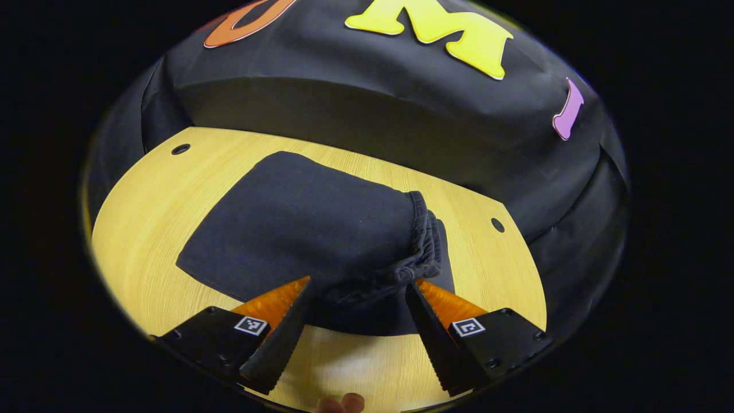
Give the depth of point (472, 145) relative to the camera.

35.6 cm

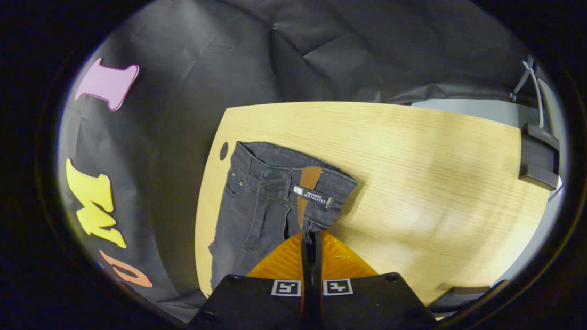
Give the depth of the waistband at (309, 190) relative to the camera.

16.6 cm

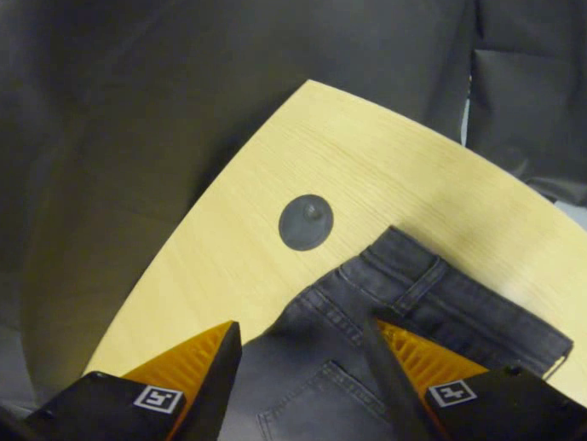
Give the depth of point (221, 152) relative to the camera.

34.2 cm

